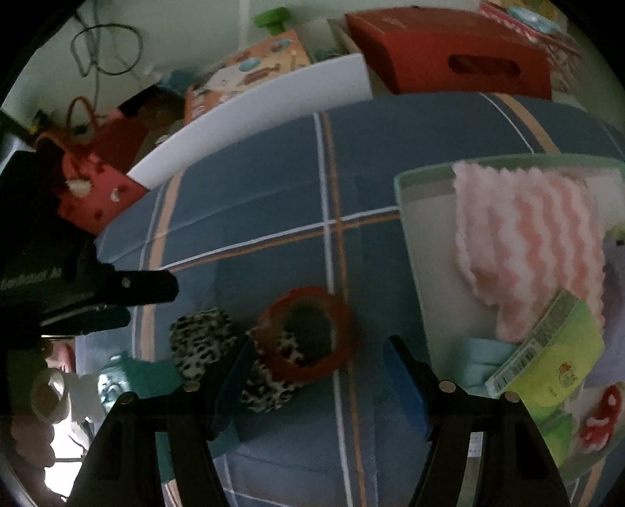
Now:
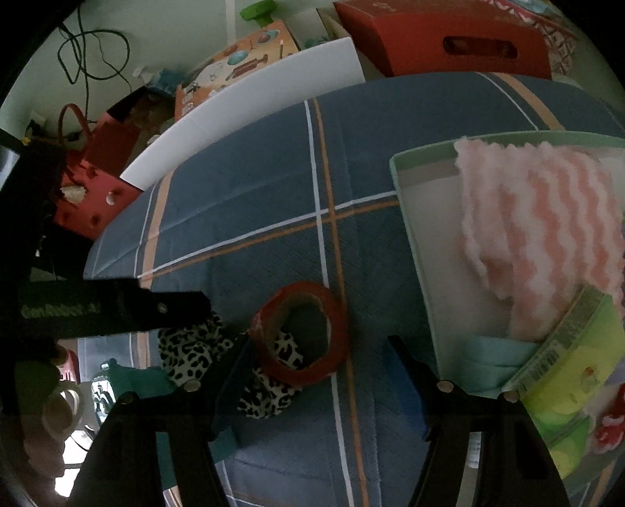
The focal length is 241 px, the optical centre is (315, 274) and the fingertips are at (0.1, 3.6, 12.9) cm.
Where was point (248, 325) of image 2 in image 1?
[255, 323]
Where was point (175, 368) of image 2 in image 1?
[184, 359]
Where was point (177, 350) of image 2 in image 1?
[187, 343]
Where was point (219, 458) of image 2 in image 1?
[221, 452]
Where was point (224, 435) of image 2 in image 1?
[225, 433]
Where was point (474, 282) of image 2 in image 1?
[465, 289]
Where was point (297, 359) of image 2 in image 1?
[298, 357]
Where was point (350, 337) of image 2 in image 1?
[353, 339]
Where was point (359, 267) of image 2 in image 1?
[362, 273]
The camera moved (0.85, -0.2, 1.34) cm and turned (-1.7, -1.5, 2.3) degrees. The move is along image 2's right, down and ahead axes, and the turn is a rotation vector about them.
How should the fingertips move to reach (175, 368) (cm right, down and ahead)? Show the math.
Match in image 1: (184, 359)
Lens distortion: too large to triangulate
Depth by eye ~ 11.5 cm
Right of the camera ~ -8.1 cm
Down from the camera ~ 5.4 cm
Offset = (right, down, depth) - fingertips = (-8.1, 5.4, 11.5) - (0.1, 3.6, 12.9) = (-8.2, 1.8, -1.4) cm
Would the fingertips close on that exact spot? no
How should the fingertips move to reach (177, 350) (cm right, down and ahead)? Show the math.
Match in image 1: (187, 343)
Lens distortion: too large to triangulate
Depth by eye ~ 12.3 cm
Right of the camera ~ -8.4 cm
Down from the camera ~ 4.5 cm
Offset = (right, down, depth) - fingertips = (-8.4, 4.5, 12.3) - (0.1, 3.6, 12.9) = (-8.5, 0.9, -0.6) cm
Would the fingertips close on that exact spot? no
